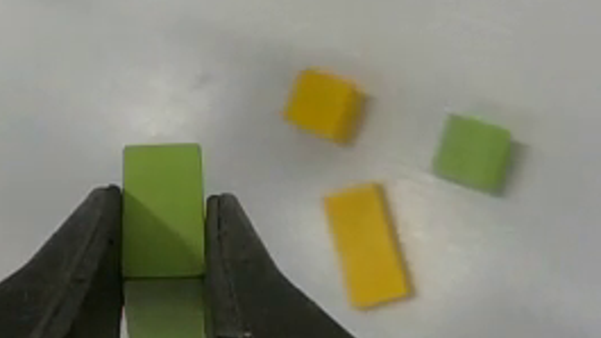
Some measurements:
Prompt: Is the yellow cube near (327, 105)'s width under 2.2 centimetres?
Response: No

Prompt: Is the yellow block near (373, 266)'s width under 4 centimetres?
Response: Yes

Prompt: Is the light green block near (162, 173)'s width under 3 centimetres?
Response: Yes

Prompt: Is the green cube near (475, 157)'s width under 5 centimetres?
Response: Yes

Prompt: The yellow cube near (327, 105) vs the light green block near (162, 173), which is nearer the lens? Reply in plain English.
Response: The closer one is the light green block.

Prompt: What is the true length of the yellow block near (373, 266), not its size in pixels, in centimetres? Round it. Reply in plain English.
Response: 5 centimetres end to end.

